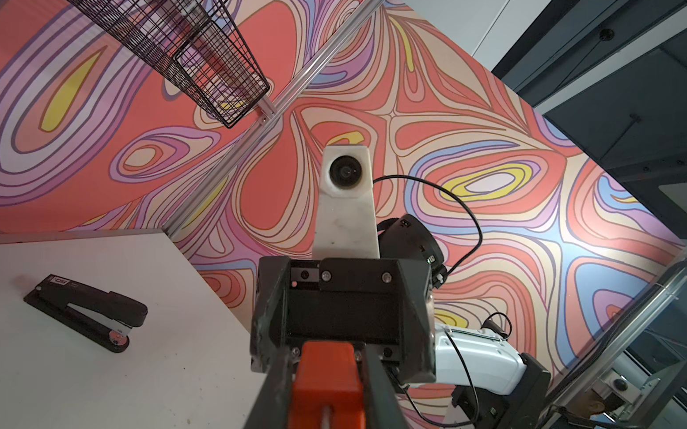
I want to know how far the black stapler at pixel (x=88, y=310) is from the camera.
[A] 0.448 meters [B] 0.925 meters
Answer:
[A]
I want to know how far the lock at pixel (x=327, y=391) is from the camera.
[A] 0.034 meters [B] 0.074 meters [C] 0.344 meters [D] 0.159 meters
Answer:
[B]
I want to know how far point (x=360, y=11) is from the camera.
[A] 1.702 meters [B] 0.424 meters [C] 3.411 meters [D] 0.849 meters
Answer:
[D]
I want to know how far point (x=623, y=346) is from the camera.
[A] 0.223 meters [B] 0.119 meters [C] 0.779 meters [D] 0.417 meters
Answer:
[C]
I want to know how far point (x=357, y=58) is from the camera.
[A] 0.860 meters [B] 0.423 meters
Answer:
[A]
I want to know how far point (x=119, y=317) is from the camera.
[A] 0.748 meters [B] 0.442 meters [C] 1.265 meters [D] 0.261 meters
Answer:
[B]
